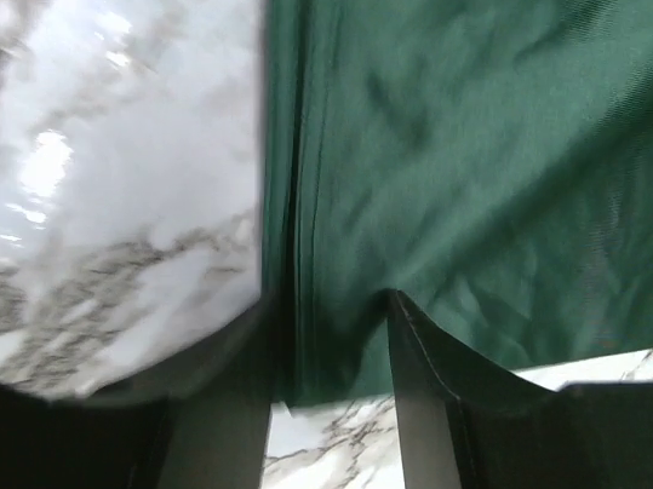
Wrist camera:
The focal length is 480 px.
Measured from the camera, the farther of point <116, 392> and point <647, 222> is point <647, 222>.
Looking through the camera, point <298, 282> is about 15.5 centimetres away.
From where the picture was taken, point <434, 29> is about 13.3 centimetres away.
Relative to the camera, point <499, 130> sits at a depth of 15.2 centimetres.
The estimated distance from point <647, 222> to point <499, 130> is 8.6 centimetres.
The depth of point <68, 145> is 12.0 centimetres.
